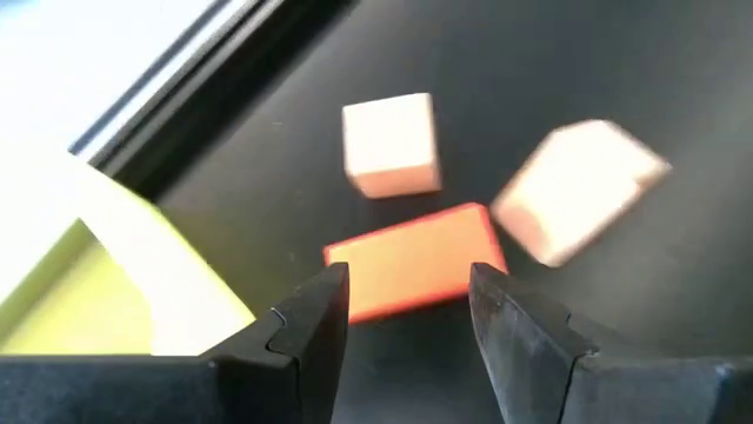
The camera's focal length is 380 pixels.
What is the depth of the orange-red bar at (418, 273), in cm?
13.0
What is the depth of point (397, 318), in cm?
14.5
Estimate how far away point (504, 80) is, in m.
0.164
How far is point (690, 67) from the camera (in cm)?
14.6
